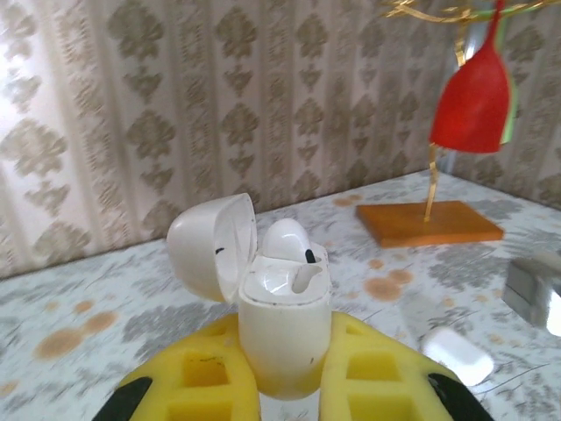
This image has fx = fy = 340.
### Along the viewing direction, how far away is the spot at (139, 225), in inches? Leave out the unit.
20.7

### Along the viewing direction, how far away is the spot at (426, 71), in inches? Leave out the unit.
29.9

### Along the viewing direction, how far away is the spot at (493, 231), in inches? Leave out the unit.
21.5

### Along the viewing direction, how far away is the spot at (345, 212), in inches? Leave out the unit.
25.0

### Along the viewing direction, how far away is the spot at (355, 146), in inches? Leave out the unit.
28.5

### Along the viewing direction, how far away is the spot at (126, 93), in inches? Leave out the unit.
17.8

